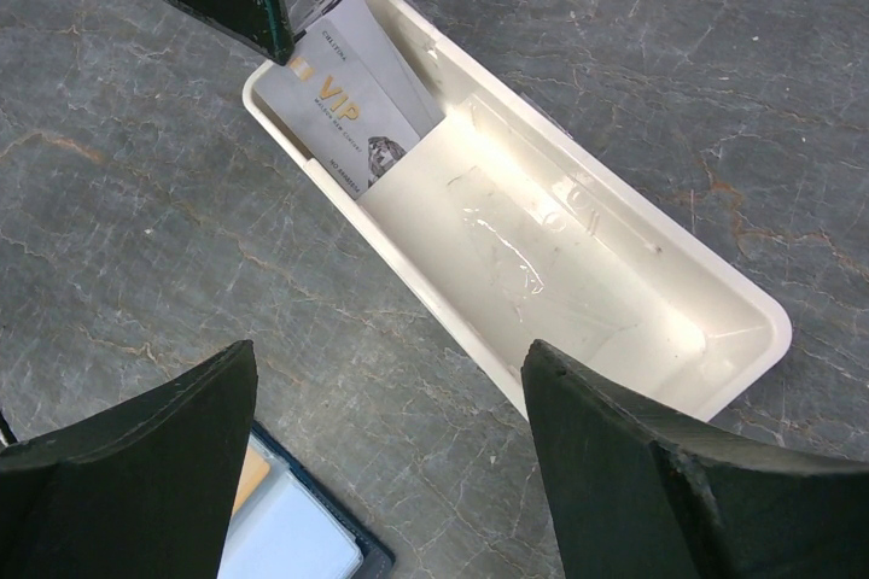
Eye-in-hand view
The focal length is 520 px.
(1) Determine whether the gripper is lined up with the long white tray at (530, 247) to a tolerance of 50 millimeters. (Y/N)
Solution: N
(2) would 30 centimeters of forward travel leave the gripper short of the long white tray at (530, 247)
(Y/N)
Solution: N
